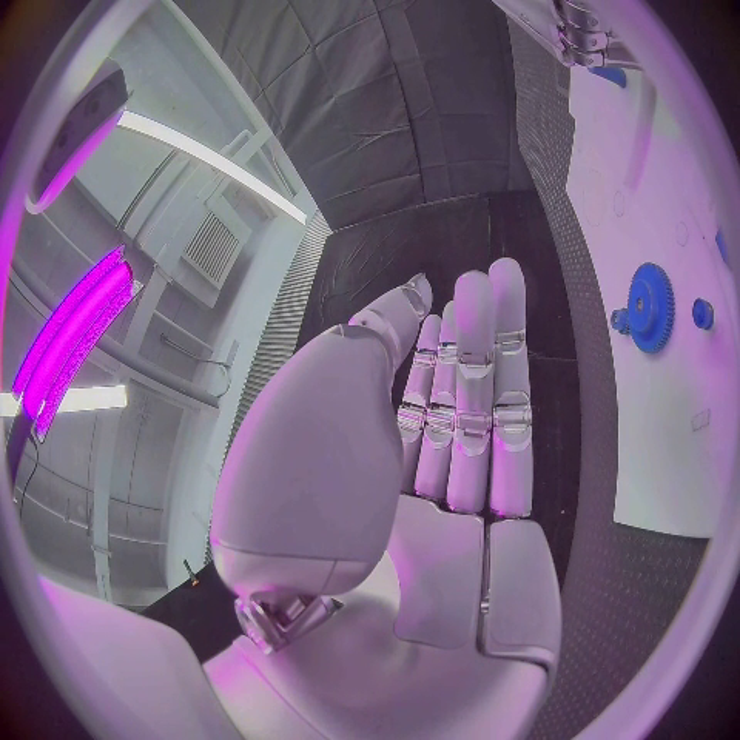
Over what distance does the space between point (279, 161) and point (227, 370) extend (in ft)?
6.799

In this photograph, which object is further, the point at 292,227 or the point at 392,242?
the point at 292,227

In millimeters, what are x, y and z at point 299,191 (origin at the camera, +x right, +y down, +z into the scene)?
(-852, -1655, 1988)

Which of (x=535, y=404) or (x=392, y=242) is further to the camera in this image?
(x=392, y=242)

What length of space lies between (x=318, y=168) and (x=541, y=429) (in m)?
1.502

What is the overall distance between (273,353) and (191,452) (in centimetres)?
101.7

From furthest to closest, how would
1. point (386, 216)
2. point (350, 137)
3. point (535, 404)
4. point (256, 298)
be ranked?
1. point (256, 298)
2. point (386, 216)
3. point (350, 137)
4. point (535, 404)

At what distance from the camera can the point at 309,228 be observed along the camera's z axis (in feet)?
5.082

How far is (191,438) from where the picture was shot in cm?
127.1

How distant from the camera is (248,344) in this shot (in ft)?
4.525

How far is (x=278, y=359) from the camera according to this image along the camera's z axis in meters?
1.167

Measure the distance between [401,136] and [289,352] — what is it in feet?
3.622

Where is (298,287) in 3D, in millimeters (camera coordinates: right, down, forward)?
(-509, -451, 1314)

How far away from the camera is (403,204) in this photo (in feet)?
3.560

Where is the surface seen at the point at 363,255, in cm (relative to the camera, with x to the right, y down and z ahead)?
(-5.9, -52.4, 111.0)

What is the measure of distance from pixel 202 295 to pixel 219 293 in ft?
0.810

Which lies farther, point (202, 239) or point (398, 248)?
point (202, 239)

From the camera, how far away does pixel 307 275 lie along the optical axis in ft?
4.286

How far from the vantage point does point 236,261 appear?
70.63 inches

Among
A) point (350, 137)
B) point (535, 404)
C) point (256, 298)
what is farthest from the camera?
point (256, 298)

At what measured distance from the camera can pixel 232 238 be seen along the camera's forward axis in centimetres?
160.8

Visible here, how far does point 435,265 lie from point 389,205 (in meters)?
0.526

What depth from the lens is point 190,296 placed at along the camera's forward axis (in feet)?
4.645
